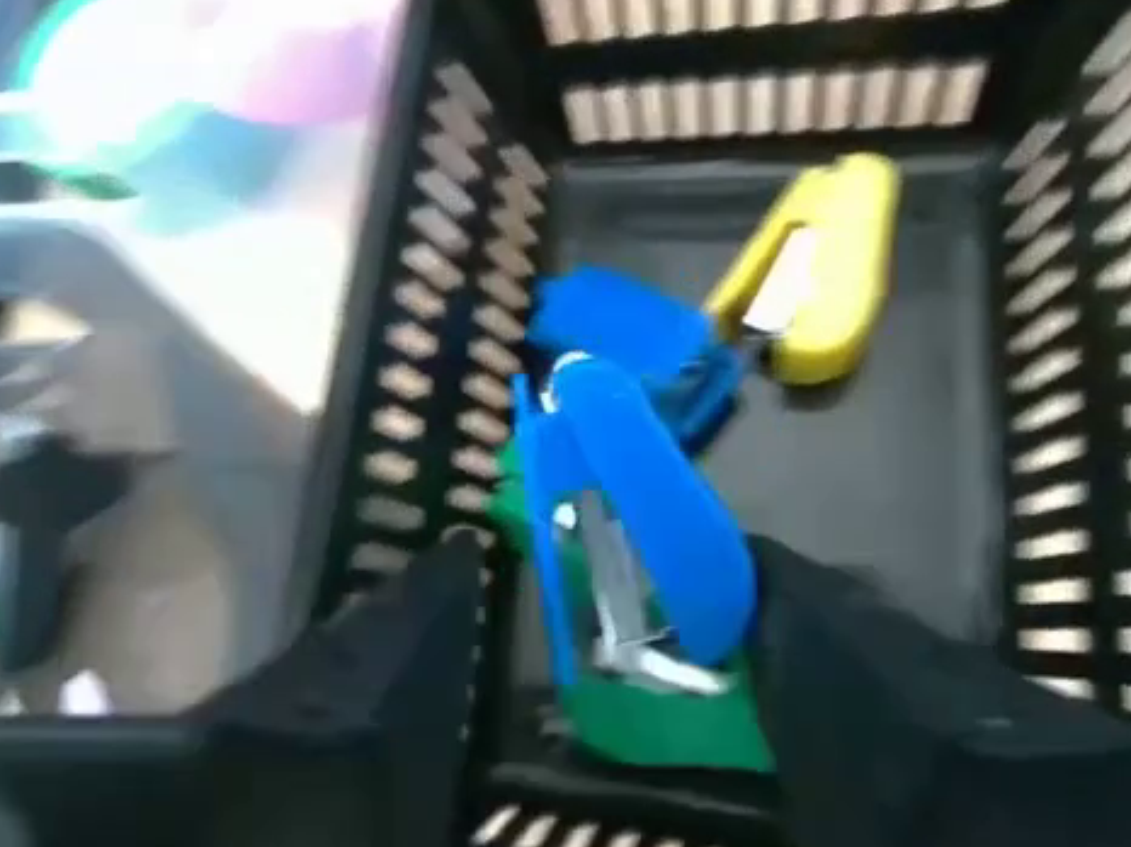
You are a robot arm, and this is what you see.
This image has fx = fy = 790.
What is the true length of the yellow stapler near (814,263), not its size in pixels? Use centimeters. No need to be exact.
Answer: Approximately 4 cm.
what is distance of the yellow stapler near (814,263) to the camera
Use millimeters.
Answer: I'd estimate 135 mm.
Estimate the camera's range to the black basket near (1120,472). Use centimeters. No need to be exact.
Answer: That's 10 cm.
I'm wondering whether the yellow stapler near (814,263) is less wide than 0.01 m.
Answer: no
